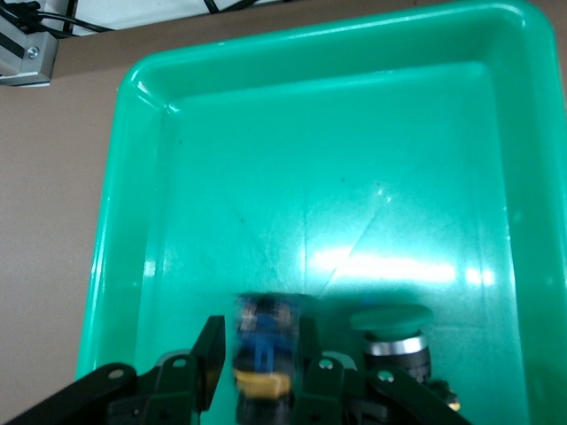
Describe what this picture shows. A black gripper reaches over a shiny green tray on a brown surface, with a green-capped part and a blurred blue, black and yellow part near its fingers.
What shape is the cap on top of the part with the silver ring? Round and flat
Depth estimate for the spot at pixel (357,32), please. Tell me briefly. Roughly 19.1 centimetres.
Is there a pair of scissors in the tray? No, there are no scissors in the tray.
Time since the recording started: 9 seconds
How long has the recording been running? The recording has been running for 9 seconds.
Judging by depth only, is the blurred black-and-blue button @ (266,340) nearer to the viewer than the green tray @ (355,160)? yep
